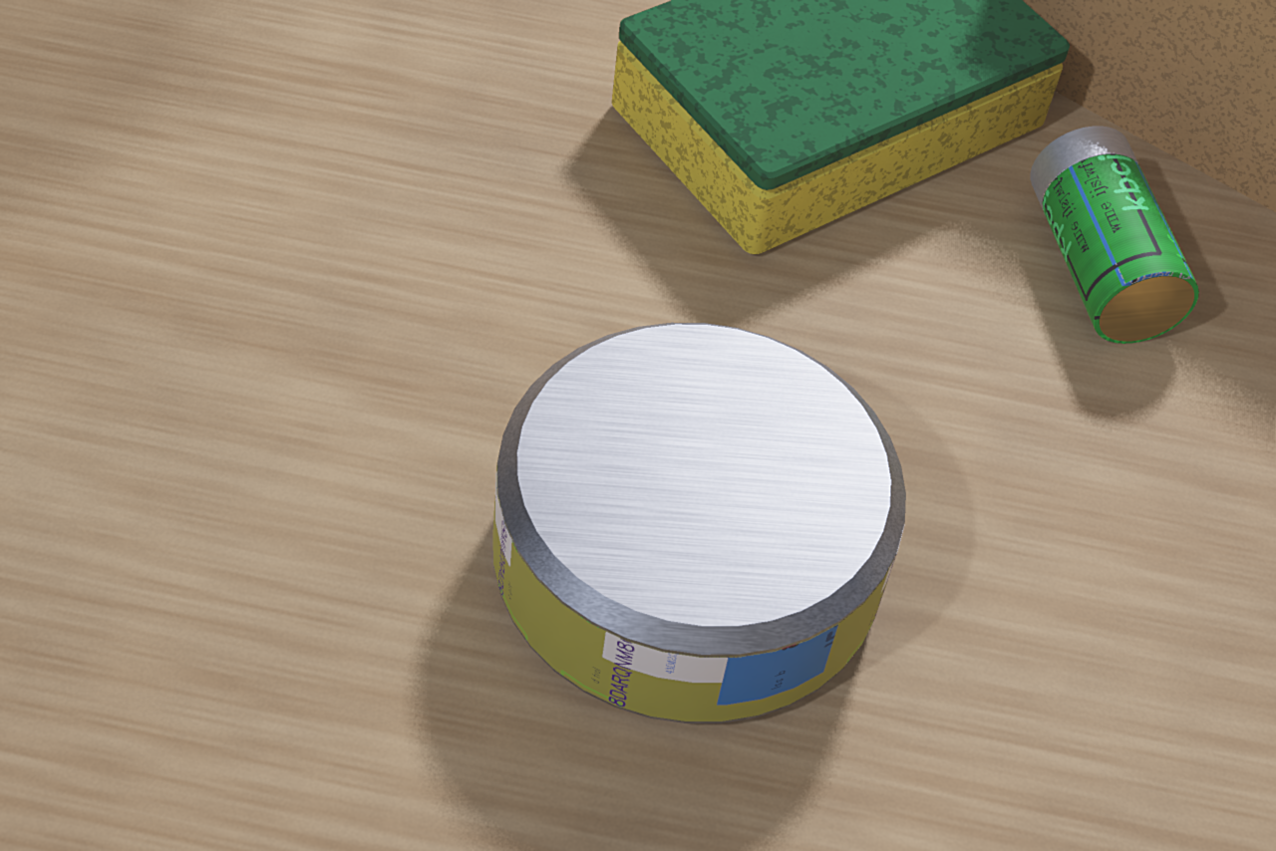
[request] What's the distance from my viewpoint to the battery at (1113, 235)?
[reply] 47.3 centimetres
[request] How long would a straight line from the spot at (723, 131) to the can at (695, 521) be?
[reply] 12.0 centimetres
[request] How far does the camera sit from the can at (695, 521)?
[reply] 39.7 centimetres
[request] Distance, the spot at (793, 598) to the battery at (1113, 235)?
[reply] 14.3 centimetres
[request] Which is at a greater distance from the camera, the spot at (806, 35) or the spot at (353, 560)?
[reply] the spot at (806, 35)
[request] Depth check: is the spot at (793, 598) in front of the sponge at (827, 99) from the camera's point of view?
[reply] yes
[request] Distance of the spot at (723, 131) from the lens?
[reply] 47.6 centimetres
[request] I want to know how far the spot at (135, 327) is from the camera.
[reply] 46.0 centimetres
